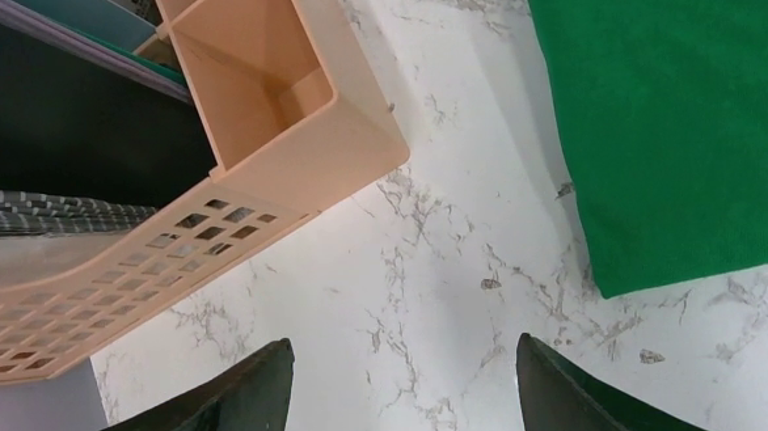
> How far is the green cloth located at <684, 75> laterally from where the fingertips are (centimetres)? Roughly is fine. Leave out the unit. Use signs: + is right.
13
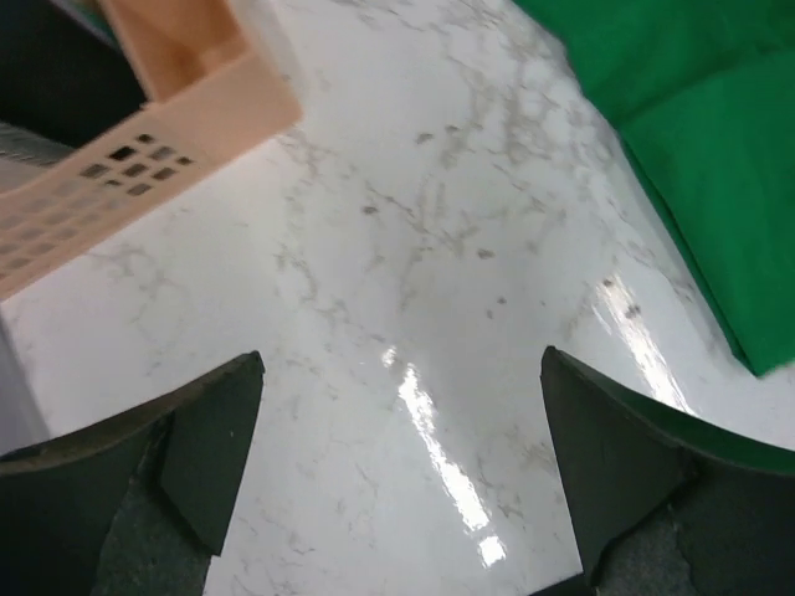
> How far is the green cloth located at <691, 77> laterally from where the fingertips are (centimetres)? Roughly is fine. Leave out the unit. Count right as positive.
18
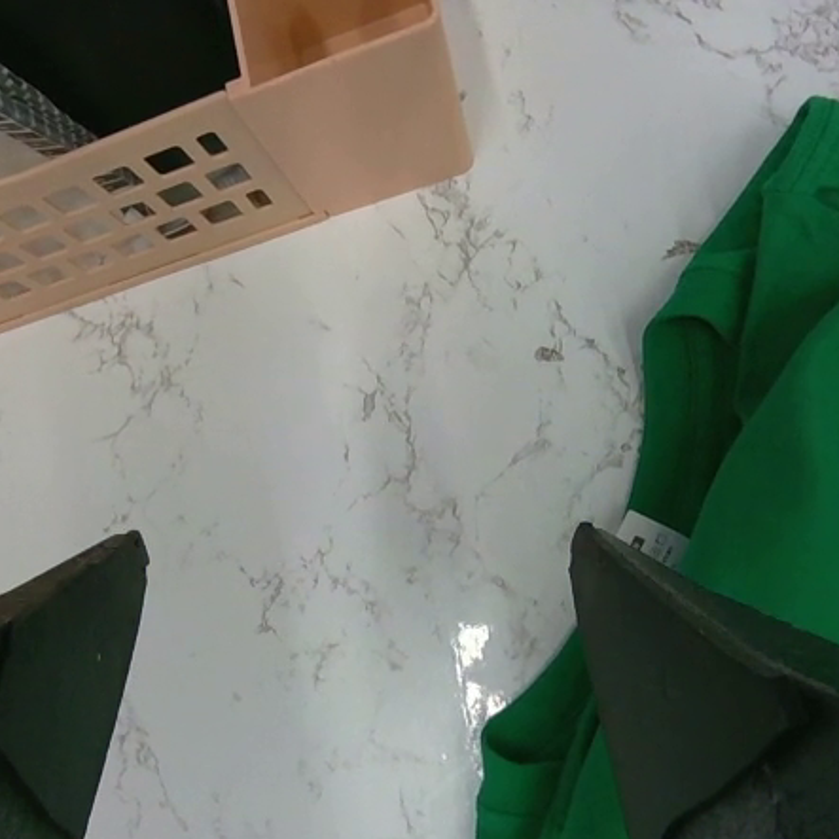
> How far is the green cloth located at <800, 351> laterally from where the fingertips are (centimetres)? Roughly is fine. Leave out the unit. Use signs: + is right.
13
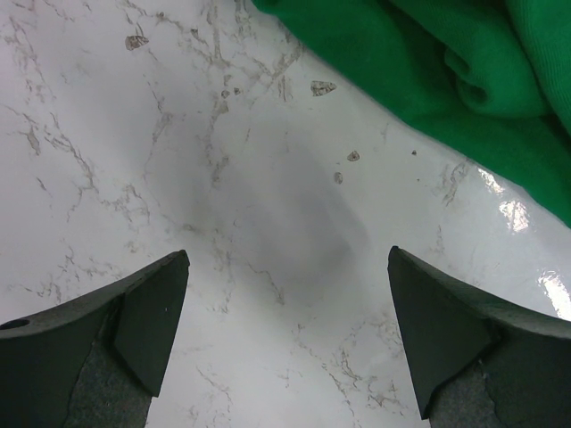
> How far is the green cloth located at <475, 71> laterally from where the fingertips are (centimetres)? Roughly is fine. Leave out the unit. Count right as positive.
7
